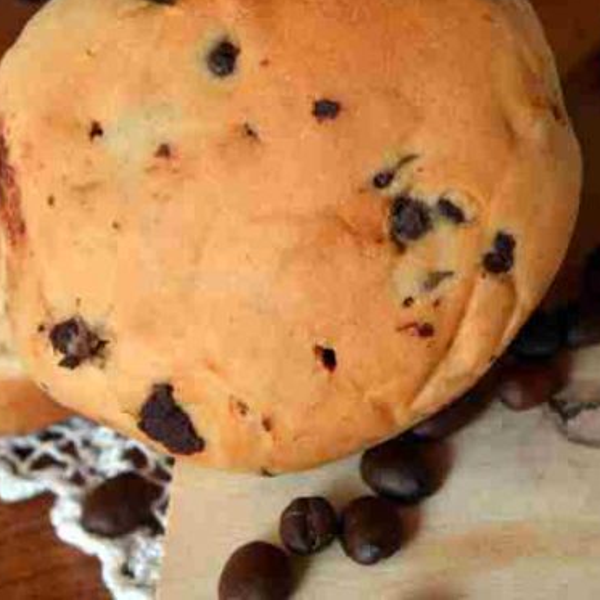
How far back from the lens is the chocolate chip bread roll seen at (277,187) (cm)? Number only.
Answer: 33.5
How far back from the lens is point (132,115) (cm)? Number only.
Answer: 33.9
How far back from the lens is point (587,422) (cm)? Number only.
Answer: 36.5
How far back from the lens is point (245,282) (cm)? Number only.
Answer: 33.6
